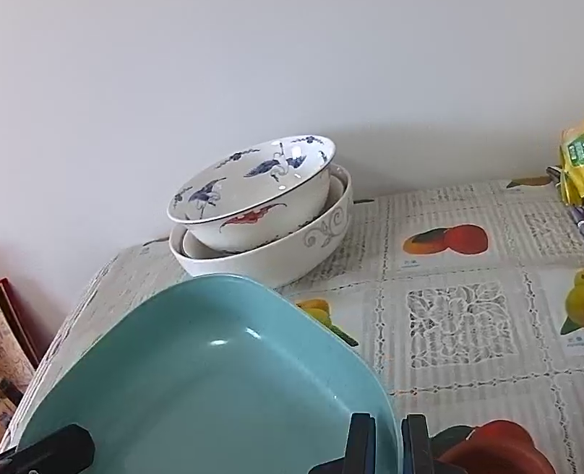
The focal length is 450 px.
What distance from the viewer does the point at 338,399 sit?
0.447 ft

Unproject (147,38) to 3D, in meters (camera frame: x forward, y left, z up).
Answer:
(0.512, 0.194, 0.256)

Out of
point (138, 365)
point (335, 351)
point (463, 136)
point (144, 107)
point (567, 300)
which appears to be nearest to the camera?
point (335, 351)

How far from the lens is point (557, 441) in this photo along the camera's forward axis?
0.696 feet

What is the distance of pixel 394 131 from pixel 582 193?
9.01 inches

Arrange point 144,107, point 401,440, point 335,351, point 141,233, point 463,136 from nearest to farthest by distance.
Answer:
point 401,440
point 335,351
point 463,136
point 144,107
point 141,233

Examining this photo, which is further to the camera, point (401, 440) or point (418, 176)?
point (418, 176)

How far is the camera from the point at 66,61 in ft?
1.775

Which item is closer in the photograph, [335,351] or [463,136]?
[335,351]

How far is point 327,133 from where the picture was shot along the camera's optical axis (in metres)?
0.533

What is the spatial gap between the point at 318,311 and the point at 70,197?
482 millimetres

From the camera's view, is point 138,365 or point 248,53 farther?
point 248,53

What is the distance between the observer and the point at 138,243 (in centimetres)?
65.9

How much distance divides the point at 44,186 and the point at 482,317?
0.660 m

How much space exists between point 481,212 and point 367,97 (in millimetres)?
188

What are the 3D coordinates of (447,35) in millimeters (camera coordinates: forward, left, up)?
(449, -162, 236)

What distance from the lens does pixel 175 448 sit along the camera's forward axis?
154 millimetres

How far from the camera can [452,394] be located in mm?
273

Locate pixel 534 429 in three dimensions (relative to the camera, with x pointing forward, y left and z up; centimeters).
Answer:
(22.6, -14.7, -11.7)

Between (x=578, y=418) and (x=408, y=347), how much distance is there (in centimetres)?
13.9

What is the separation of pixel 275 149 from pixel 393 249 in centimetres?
19.1

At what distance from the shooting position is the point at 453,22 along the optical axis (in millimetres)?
440

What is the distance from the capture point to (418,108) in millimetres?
496
